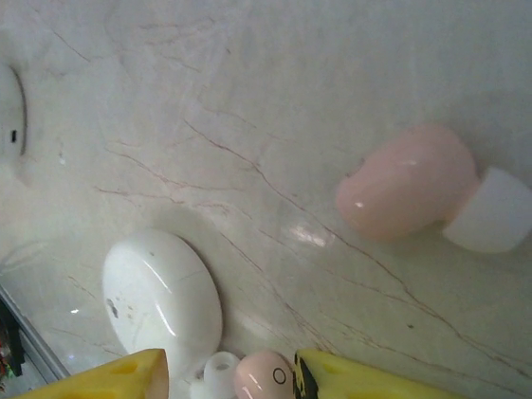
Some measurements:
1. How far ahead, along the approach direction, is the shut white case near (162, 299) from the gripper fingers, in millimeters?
17 mm
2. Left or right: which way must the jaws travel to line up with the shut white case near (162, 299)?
left
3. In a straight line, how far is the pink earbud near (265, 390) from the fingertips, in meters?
0.011 m
